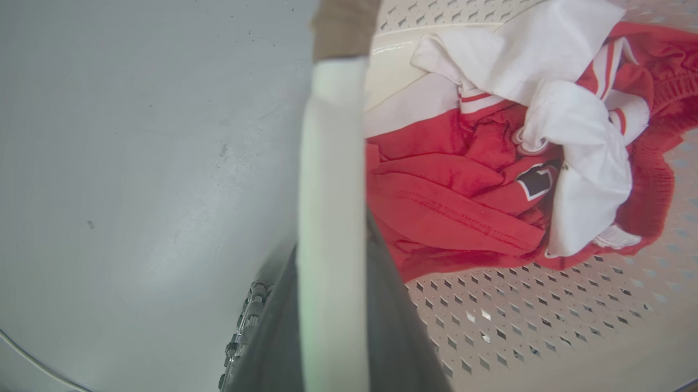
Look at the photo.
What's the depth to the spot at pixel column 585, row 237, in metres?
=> It's about 0.195 m away.
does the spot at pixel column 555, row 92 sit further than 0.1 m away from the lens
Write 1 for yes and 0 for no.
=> 1
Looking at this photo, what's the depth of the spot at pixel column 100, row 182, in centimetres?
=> Looks like 40.9 cm.
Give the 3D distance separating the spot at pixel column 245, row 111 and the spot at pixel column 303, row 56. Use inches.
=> 4.7 in or so.
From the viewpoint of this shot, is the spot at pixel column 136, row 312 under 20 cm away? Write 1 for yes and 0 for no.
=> 0
